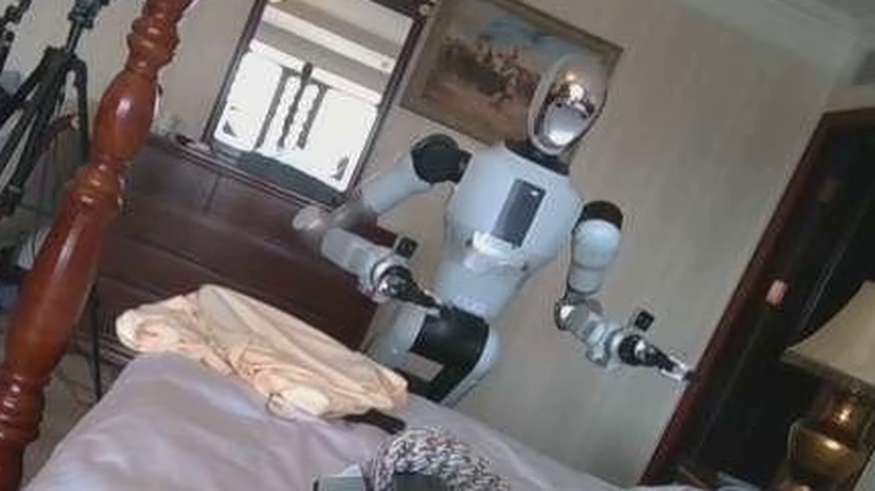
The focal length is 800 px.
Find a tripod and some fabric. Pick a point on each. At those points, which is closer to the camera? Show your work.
Tripod: pixel (37, 102), depth ≈ 193.9 cm
Fabric: pixel (299, 368), depth ≈ 130.8 cm
Depths: 130.8 < 193.9
Closer to the camera: fabric
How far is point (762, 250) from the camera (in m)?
3.559
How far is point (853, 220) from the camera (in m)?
3.470
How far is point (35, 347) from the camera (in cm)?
120.3
